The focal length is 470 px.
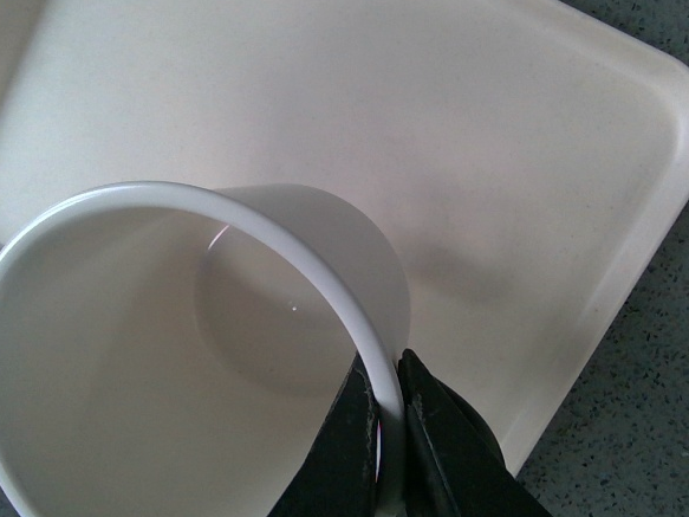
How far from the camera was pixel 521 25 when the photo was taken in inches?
7.80

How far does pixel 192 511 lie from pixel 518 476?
14.8 cm

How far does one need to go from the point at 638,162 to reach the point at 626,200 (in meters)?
0.016

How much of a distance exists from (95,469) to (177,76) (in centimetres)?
16.8

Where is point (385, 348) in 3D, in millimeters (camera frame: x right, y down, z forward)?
(7, 16, 82)

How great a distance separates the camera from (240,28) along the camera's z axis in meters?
0.212

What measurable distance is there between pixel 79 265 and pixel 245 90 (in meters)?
0.126

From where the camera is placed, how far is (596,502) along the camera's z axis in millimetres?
205

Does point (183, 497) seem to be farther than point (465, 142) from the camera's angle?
No

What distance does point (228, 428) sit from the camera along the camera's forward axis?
15.8 cm

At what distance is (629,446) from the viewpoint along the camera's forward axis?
20.3cm

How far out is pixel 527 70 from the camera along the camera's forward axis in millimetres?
199

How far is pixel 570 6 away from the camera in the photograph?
192 millimetres

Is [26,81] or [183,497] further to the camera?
[26,81]

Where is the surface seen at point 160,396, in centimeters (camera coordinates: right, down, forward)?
(-5.8, 4.4, 14.9)

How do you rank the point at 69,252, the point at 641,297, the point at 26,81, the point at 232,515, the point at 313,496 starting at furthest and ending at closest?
the point at 26,81, the point at 641,297, the point at 232,515, the point at 69,252, the point at 313,496

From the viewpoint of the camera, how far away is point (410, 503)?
84mm

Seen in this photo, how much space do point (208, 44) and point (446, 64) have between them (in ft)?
0.351

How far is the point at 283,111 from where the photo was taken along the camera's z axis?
0.211 m

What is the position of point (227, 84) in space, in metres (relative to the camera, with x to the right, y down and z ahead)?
(-0.053, -0.079, 0.213)

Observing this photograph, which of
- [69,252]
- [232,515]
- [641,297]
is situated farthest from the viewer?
[641,297]

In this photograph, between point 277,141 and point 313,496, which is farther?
point 277,141

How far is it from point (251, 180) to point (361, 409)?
155 millimetres
